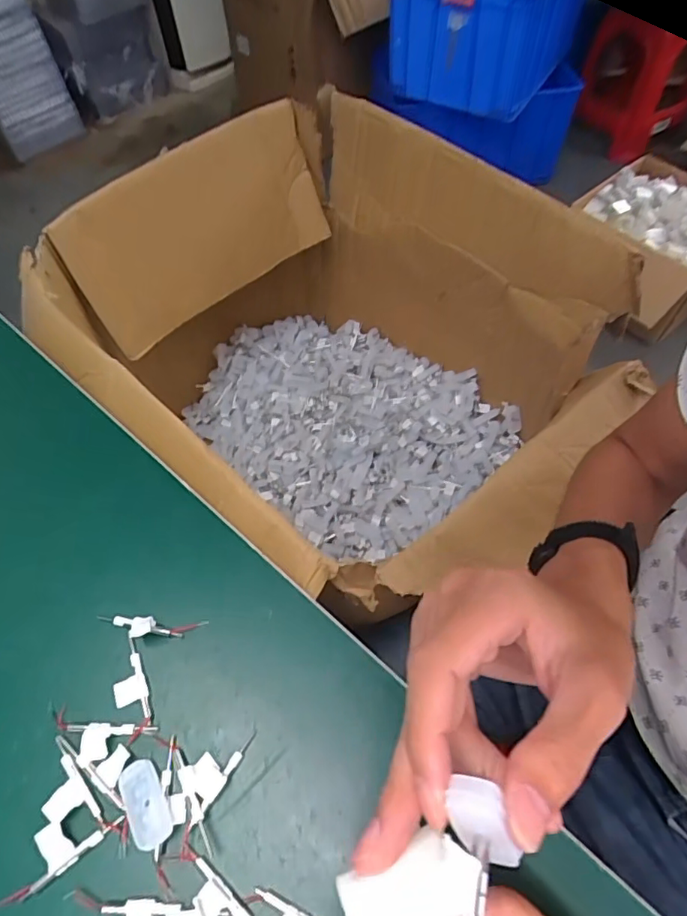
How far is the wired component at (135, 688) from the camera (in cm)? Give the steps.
Opposite edges: (131, 637), (144, 728)
True size ≈ 5.6 cm
Apparent size = √((144 − 131)² + (728 − 637)²) = 92 px
Focal length ≈ 530 px
Depth = focal length × true size ÷ apparent size = 530 × 5.6 ÷ 92 = 32.3 cm
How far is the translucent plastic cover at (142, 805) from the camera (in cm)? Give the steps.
Opposite edges: (132, 762), (157, 850)
True size ≈ 5.0 cm
Apparent size = √((157 − 132)² + (850 − 762)²) = 91 px
Depth = focal length × true size ÷ apparent size = 530 × 5.0 ÷ 91 = 29.1 cm
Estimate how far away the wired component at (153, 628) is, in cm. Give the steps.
Opposite edges: (98, 620), (207, 622)
True size ≈ 7.0 cm
Apparent size = √((207 − 98)² + (622 − 620)²) = 109 px
Depth = focal length × true size ÷ apparent size = 530 × 7.0 ÷ 109 = 34.0 cm
